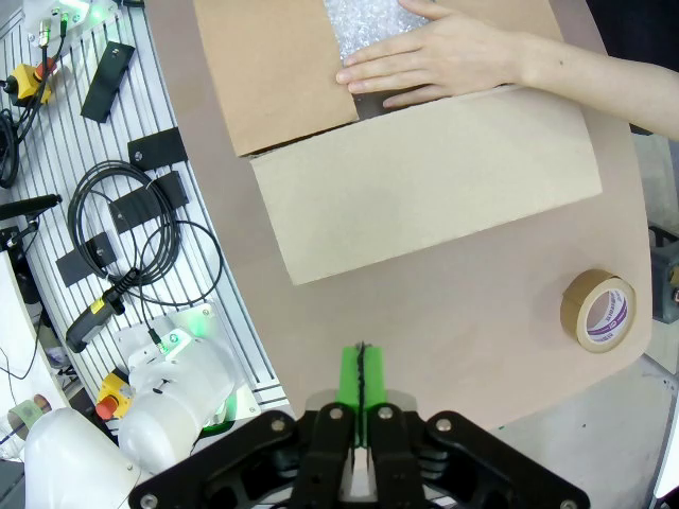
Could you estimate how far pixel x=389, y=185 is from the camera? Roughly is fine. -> Approx. 34 cm
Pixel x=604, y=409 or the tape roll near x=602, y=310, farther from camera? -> Pixel x=604, y=409
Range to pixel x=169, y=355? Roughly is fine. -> Approx. 57 cm
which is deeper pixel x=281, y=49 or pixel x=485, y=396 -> Pixel x=485, y=396
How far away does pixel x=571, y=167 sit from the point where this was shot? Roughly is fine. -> Approx. 32 cm
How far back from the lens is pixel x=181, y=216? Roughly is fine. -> Approx. 60 cm
